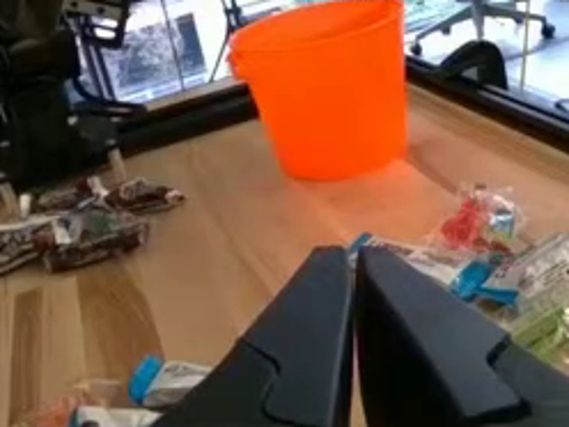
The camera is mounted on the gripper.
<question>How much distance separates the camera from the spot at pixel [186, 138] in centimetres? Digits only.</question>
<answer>77.0</answer>
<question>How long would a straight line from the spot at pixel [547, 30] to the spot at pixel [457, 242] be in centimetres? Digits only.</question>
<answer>362.1</answer>
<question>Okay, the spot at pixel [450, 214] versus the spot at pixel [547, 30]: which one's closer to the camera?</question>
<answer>spot at pixel [450, 214]</answer>
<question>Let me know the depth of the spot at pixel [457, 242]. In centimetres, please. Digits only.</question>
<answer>46.5</answer>
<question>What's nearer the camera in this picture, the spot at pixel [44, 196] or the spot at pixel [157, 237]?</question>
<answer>spot at pixel [157, 237]</answer>
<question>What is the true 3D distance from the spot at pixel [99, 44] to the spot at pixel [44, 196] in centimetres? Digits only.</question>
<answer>17.8</answer>
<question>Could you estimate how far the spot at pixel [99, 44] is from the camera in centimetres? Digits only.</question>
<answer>57.6</answer>
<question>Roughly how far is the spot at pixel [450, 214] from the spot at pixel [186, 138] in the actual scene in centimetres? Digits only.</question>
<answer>35.0</answer>
